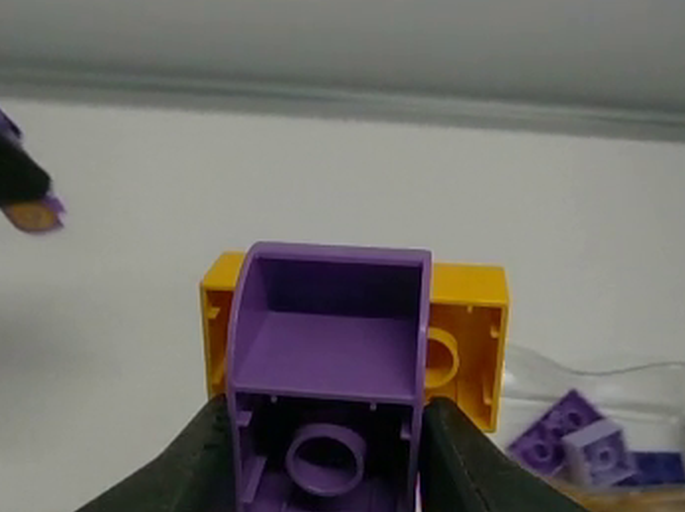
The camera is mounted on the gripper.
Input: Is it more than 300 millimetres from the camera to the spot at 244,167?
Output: Yes.
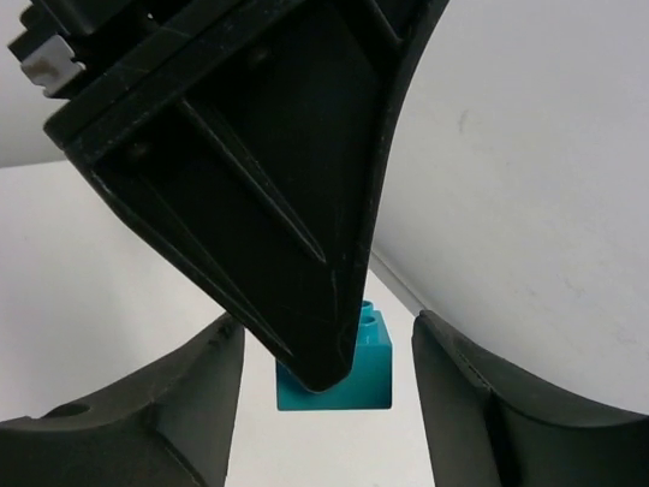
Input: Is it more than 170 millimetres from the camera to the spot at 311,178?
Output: No.
